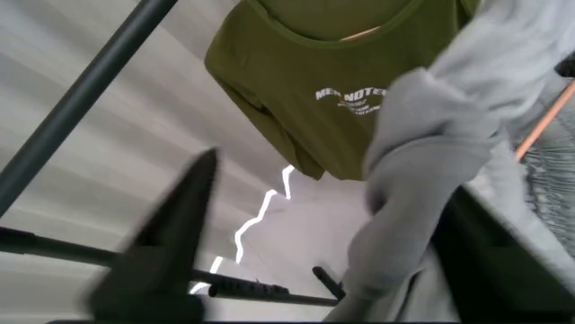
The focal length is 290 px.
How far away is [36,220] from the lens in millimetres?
842

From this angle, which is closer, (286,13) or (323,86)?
(286,13)

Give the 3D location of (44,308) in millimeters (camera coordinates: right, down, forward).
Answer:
(-825, 492, 983)

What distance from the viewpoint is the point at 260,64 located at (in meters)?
0.498

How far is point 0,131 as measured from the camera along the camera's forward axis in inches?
27.78

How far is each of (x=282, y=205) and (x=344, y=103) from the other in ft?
3.178

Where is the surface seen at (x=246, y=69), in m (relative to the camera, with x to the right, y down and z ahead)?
(-0.069, -0.166, 0.511)

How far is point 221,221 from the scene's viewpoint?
1.346 metres

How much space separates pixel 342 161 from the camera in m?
0.778

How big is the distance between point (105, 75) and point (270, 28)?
0.780 feet

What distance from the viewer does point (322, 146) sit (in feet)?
2.383

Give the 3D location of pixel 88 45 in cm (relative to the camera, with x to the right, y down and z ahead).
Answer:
(-50.4, -30.3, 73.2)

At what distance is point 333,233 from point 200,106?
74.7cm

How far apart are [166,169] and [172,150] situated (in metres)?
0.075

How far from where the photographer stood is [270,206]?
1.500 m

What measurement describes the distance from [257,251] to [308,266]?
29.3cm

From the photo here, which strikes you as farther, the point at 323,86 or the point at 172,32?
the point at 172,32

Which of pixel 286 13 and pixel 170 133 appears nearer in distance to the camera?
pixel 286 13

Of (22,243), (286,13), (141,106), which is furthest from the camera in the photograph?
(141,106)

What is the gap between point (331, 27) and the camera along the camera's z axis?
1.384 feet

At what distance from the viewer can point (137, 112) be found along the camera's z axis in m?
0.891

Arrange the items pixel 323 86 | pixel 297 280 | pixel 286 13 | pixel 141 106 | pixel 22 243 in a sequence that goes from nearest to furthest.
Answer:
pixel 22 243 → pixel 286 13 → pixel 323 86 → pixel 141 106 → pixel 297 280

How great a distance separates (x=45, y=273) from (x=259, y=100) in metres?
0.944
